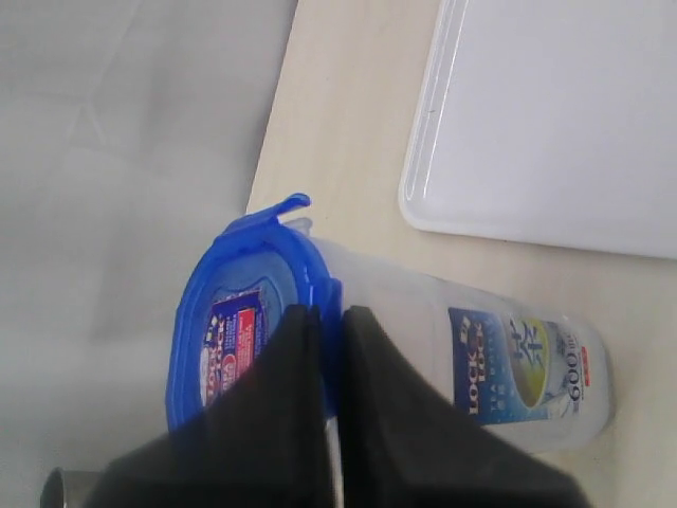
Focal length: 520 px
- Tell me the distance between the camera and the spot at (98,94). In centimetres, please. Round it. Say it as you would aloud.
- fifty centimetres
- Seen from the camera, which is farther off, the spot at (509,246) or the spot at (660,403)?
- the spot at (509,246)
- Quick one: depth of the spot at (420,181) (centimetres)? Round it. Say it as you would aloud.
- thirty-seven centimetres
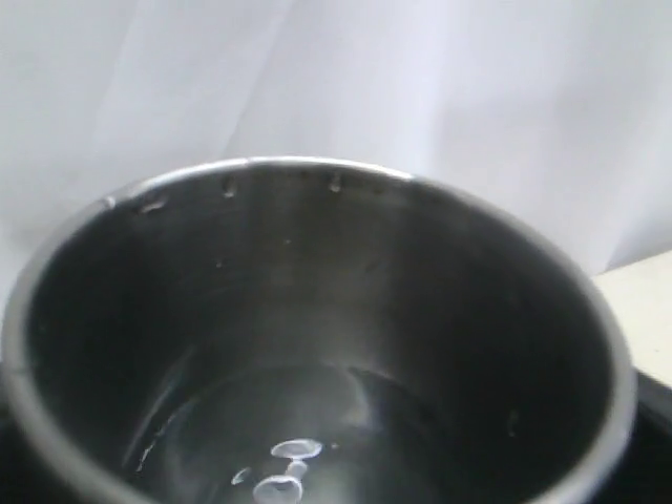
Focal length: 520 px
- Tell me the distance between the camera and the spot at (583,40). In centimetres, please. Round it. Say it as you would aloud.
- twenty-five centimetres
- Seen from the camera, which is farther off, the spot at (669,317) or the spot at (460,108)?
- the spot at (669,317)
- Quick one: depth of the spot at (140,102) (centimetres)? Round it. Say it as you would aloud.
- seventeen centimetres
